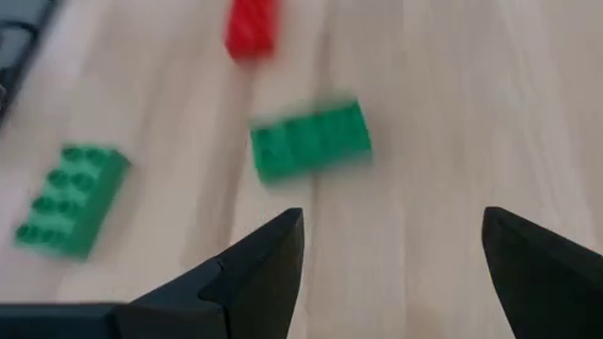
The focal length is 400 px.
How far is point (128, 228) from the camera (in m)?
0.225
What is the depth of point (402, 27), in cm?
26.7
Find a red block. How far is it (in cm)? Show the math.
Location: (252, 23)
Endpoints: (230, 13), (277, 19)
Apparent span = √((277 − 230)² + (19 − 13)²) = 47 px
Actual span ≈ 3.1 cm
Depth = focal length × actual span / apparent span = 400 × 3.1 / 47 = 26.4 cm
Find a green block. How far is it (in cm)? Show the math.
Location: (57, 232)
Endpoints: (48, 253), (96, 146)
Apparent span = √((96 − 48)² + (253 − 146)²) = 117 px
Actual span ≈ 6.2 cm
Depth = focal length × actual span / apparent span = 400 × 6.2 / 117 = 21.2 cm
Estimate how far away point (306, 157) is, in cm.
21.0
